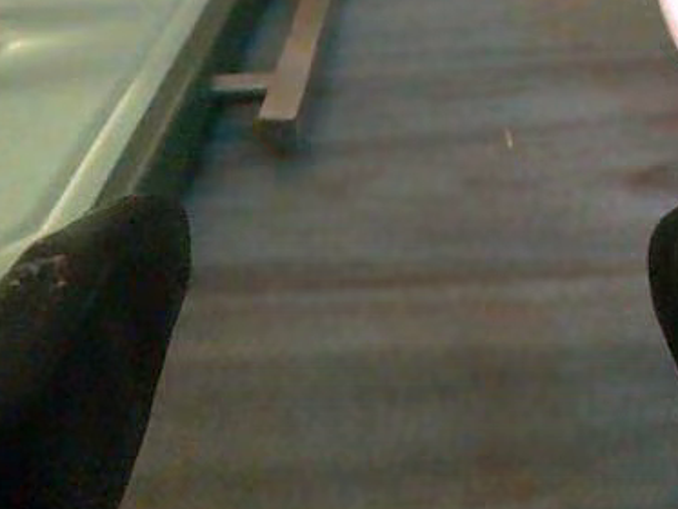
[request] What's the range from the camera to the spot at column 315, row 319? [millimeters] A rough figure will do. Answer in JSON.
[reply] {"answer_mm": 172}
[request] What's the range from the camera to the spot at column 120, row 6? [millimeters] A rough figure will do. Answer in JSON.
[reply] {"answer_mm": 257}
[request] What's the range from the camera to the spot at column 351, row 257? [millimeters] A rough figure will do. Answer in JSON.
[reply] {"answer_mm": 186}
[request] What's the range from the camera to the spot at column 100, row 2? [millimeters] A rough figure will do. Answer in JSON.
[reply] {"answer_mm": 260}
